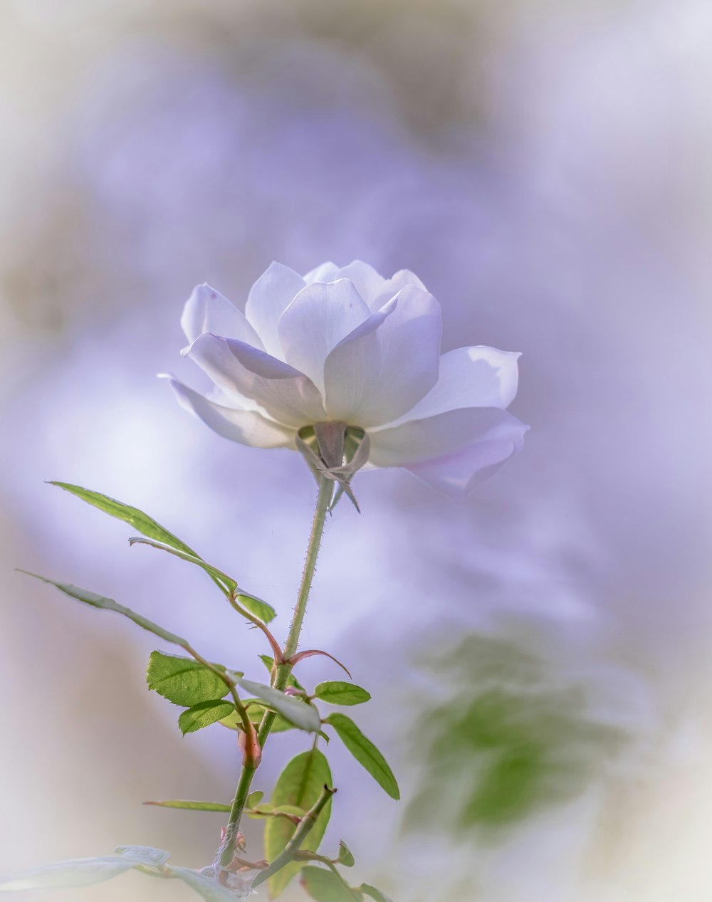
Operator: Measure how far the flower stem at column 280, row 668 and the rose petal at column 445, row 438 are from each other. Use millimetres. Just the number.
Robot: 56
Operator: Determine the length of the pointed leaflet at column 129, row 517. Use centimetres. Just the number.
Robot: 3.5
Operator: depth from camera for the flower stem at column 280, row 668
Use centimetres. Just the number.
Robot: 18.2
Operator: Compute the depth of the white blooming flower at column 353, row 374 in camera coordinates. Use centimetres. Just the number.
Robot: 20.0
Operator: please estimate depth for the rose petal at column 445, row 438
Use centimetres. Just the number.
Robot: 20.4
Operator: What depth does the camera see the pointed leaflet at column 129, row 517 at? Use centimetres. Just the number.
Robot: 18.0
